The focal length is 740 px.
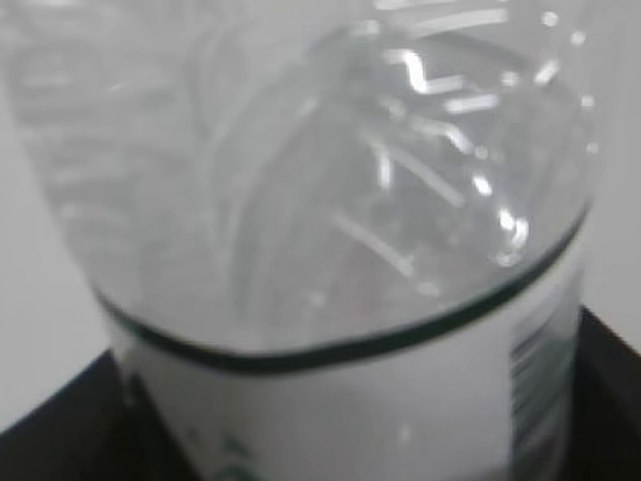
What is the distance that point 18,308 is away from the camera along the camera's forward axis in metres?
0.413

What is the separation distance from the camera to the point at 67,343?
41.8cm

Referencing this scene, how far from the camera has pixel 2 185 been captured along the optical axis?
40.1 cm

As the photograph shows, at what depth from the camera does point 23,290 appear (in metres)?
0.417
